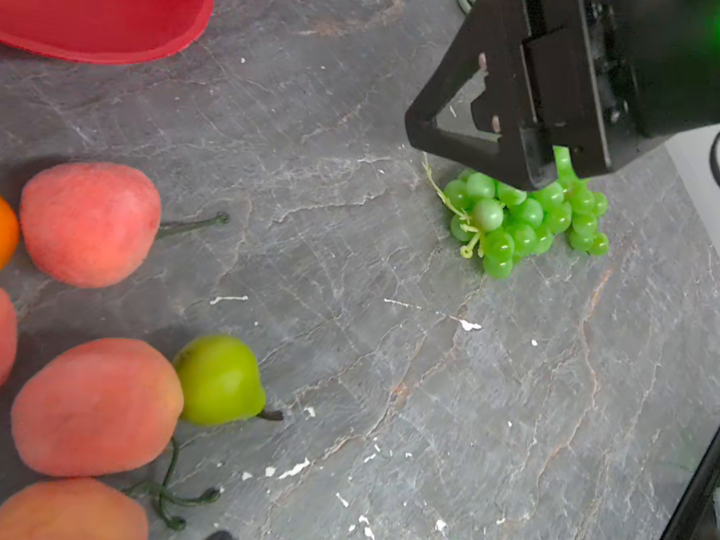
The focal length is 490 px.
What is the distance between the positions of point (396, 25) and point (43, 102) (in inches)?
8.50

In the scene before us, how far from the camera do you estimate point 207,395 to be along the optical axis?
18.7cm

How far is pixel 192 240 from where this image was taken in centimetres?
23.2

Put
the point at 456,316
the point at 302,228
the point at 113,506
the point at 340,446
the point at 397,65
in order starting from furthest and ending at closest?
the point at 397,65 → the point at 456,316 → the point at 302,228 → the point at 340,446 → the point at 113,506

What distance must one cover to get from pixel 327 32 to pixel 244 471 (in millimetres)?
236

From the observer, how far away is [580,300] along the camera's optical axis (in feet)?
1.135

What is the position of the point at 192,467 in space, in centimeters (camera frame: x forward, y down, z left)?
(20.3, 7.0, 6.0)

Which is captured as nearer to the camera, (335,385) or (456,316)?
(335,385)

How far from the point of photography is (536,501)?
267mm

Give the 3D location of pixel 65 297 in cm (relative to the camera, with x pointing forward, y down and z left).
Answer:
(20.5, 0.9, 10.2)

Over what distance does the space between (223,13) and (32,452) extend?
212mm

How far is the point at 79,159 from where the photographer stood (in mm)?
223

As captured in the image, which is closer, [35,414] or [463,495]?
[35,414]

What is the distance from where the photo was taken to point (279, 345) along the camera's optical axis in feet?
0.762

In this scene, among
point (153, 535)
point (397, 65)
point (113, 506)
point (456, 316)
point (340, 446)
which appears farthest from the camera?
point (397, 65)

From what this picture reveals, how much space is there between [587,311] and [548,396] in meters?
0.084

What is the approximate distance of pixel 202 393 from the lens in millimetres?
187

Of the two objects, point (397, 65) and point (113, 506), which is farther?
point (397, 65)

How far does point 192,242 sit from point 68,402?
0.085 meters

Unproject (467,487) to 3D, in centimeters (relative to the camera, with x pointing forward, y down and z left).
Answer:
(25.0, 10.8, -5.8)

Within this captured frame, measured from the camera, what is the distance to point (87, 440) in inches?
6.34

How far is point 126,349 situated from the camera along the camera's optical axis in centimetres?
17.5

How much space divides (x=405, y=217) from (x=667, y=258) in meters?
0.314
